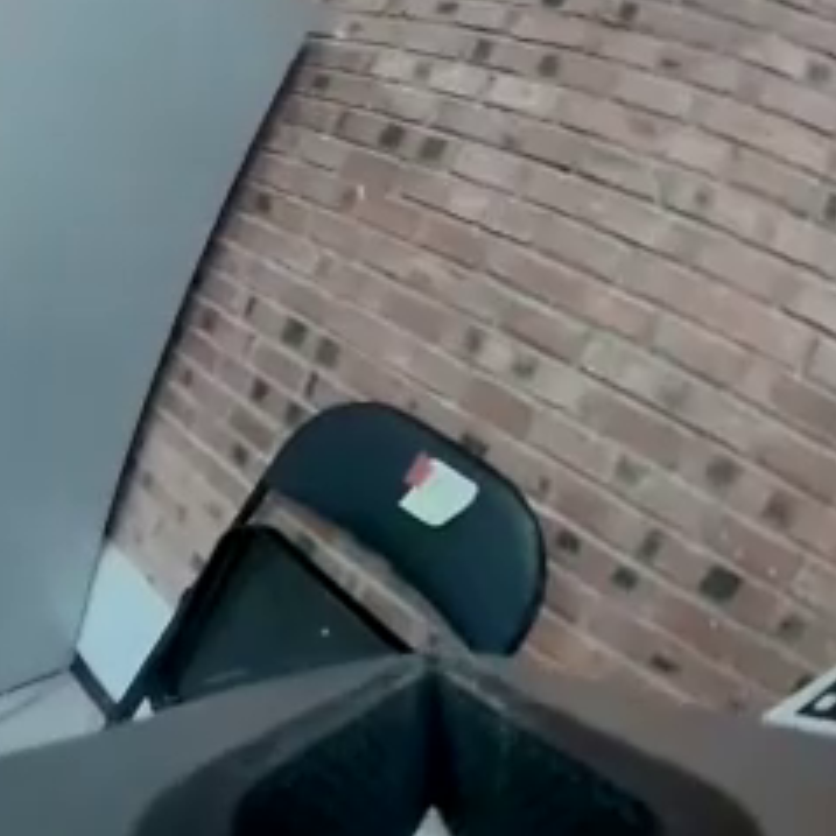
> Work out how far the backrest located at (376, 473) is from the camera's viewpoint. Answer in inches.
Relative to the camera, the backrest located at (376, 473) sits at a depth of 27.8 inches.
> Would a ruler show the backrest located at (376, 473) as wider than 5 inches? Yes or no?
yes
